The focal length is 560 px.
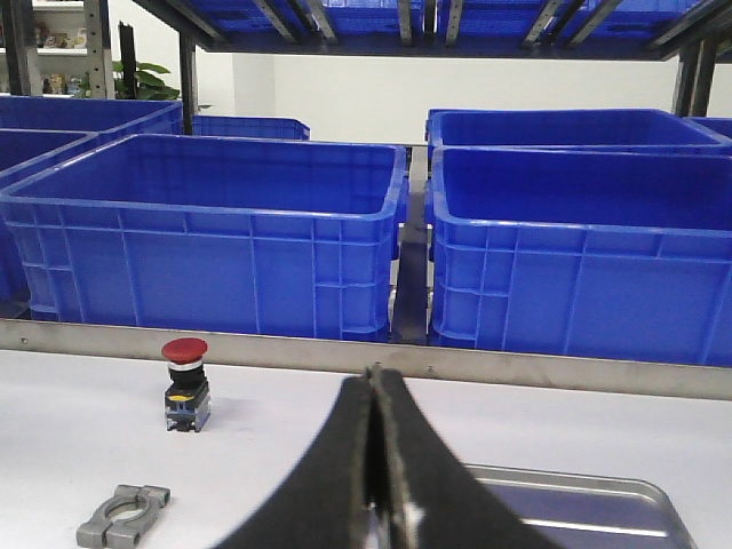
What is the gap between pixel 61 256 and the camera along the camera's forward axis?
23.87 inches

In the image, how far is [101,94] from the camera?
5.465ft

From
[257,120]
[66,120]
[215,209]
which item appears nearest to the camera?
[215,209]

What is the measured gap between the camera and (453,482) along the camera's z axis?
0.075 metres

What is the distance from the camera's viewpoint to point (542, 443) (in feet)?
1.619

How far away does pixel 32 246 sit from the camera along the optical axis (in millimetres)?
606

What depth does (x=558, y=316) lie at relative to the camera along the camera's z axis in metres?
0.571

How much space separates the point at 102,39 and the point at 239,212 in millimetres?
1375

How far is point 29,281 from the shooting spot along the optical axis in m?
0.628

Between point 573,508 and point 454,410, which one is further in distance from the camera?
point 454,410

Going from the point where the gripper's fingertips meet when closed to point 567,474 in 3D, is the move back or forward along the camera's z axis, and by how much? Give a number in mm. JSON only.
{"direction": "forward", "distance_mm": 317}

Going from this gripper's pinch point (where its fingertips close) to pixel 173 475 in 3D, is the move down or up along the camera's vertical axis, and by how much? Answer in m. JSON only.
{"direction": "down", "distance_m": 0.134}

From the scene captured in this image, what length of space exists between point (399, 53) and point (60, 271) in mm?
2007

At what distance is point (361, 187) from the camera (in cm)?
84.4

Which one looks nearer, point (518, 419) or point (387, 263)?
point (518, 419)

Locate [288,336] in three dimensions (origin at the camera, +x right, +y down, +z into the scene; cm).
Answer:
(-8.1, 8.3, 61.8)

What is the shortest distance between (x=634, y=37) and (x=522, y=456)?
2225 millimetres

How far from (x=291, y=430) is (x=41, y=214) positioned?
13.53 inches

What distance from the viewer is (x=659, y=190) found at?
795 mm

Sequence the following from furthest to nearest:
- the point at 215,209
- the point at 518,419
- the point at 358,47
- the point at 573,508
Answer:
the point at 358,47, the point at 215,209, the point at 518,419, the point at 573,508

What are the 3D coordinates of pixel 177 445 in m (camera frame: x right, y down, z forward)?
(-0.156, 0.155, 0.478)

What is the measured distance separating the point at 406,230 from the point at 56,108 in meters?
0.789

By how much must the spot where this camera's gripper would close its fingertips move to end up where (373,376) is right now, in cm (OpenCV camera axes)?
(-0.1, -0.9, -0.7)

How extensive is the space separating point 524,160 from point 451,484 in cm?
78.1

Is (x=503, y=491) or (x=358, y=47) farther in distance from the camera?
(x=358, y=47)

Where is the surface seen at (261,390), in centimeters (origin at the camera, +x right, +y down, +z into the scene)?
(-10.2, 13.0, 56.8)

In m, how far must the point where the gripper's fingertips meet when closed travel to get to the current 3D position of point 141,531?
0.329
